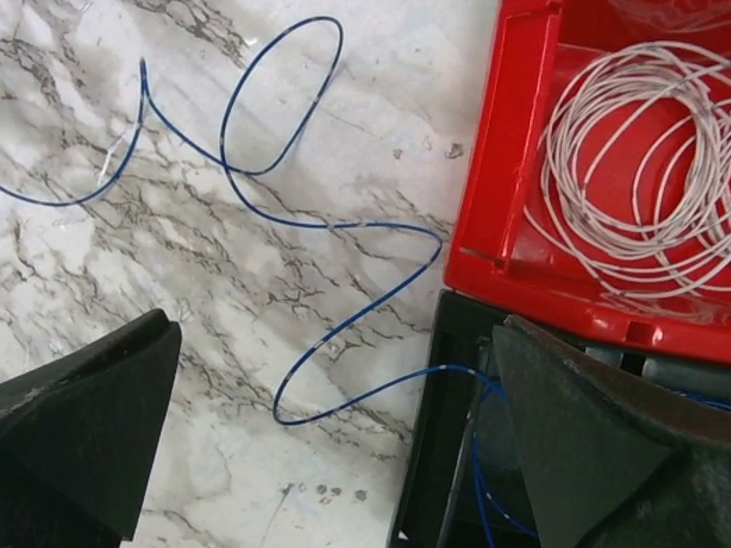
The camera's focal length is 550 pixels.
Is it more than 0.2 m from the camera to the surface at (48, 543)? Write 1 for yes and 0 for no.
0
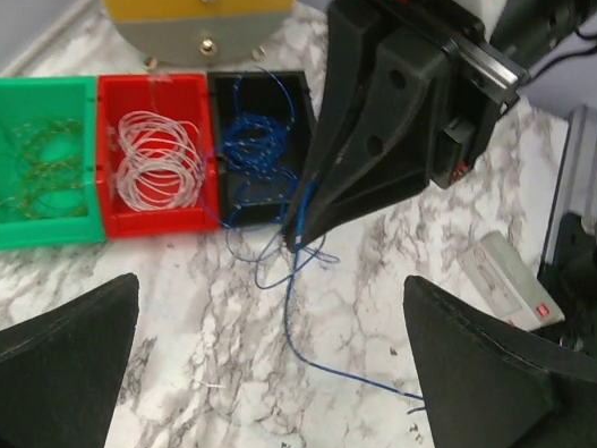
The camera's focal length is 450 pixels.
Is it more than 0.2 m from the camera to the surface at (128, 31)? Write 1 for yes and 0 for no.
1
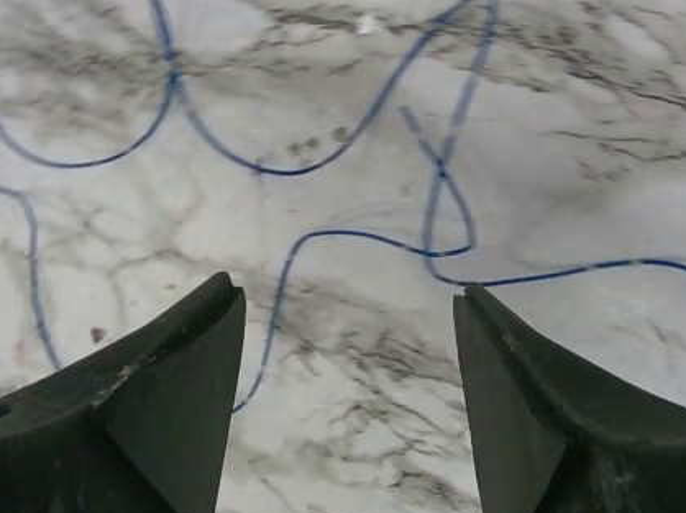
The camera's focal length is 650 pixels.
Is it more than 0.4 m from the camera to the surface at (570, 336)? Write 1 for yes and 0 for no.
0
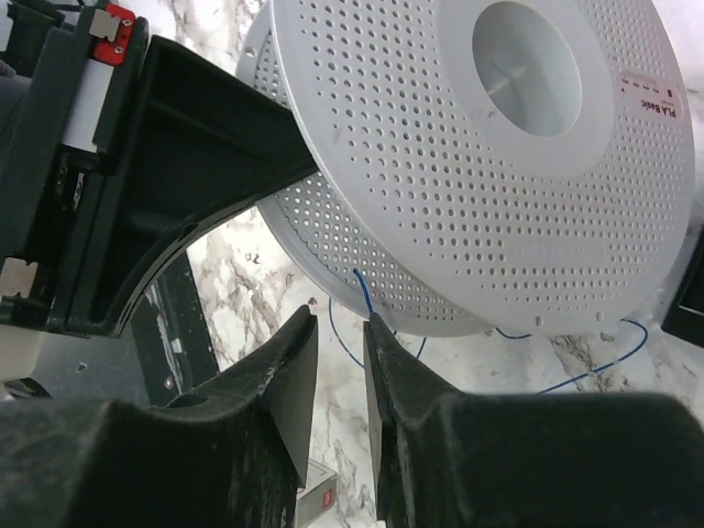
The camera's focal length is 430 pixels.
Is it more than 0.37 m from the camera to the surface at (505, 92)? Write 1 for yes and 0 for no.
0
